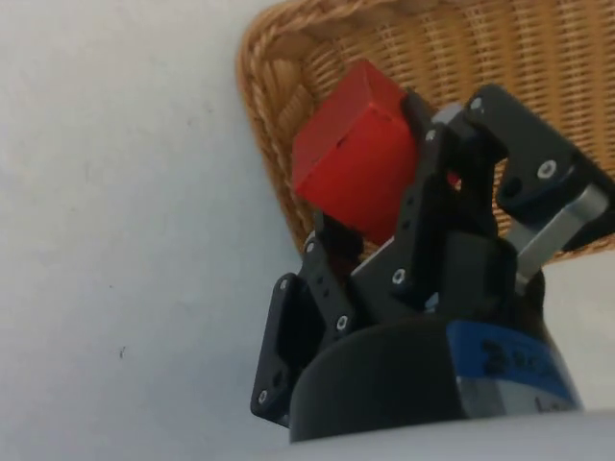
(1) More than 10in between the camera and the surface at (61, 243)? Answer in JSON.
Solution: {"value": true}
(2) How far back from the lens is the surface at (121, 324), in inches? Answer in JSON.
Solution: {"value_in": 19.0}
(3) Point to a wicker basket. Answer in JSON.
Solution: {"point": [480, 49]}
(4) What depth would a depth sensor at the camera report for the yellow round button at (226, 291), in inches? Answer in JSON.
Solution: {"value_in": null}
